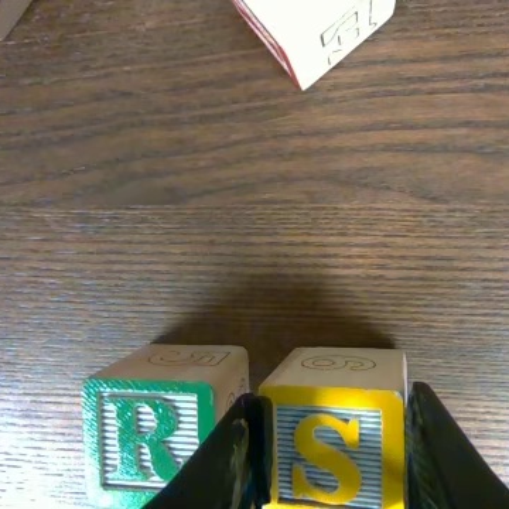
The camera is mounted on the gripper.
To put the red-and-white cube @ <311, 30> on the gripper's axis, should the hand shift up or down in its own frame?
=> Up
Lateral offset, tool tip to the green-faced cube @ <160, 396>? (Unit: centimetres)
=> Left 3.4 centimetres
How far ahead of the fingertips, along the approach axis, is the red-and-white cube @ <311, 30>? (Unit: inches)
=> About 1.4 inches
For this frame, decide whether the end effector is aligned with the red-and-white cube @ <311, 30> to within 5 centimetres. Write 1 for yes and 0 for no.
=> 0
